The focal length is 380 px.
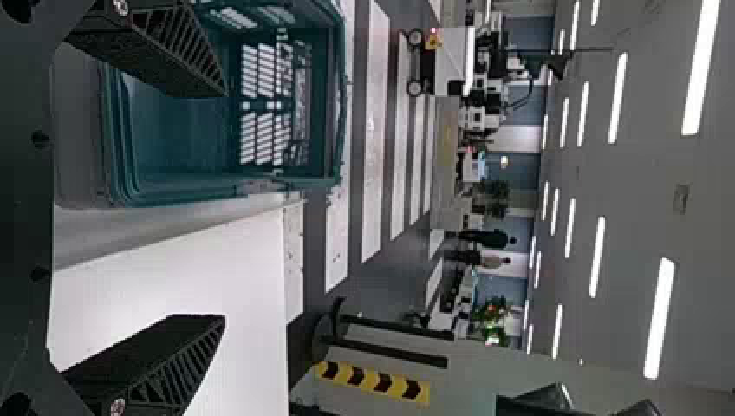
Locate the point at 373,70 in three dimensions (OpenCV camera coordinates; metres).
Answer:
(0.051, -1.179, 3.250)

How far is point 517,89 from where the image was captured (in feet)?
43.389

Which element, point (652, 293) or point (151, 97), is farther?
point (652, 293)

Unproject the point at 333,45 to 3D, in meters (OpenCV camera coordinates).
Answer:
(-0.041, -0.192, 0.449)

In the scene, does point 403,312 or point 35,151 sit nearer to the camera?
point 35,151

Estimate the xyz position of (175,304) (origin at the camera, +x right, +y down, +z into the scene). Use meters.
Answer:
(-0.227, 0.116, 0.442)

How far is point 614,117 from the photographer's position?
5.539 m

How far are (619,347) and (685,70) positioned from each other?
10.410 feet

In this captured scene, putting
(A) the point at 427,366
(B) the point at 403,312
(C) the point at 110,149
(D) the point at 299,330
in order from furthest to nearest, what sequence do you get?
(B) the point at 403,312 → (A) the point at 427,366 → (D) the point at 299,330 → (C) the point at 110,149

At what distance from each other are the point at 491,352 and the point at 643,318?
2.173 metres

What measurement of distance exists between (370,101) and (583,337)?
5.473 meters

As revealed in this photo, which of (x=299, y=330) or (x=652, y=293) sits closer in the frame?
(x=299, y=330)

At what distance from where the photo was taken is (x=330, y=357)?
2708 millimetres

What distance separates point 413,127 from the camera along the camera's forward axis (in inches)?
190.37

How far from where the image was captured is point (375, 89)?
3.326m

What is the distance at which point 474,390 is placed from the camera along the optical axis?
2431 mm

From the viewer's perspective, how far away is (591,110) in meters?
7.006

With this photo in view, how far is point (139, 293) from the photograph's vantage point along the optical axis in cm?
39.5

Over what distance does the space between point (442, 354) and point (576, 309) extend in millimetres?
5024

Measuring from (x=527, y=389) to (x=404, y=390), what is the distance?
2.713 feet

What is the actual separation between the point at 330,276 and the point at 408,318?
10.454 ft

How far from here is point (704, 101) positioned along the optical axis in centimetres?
313.8

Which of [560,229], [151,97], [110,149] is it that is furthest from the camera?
[560,229]
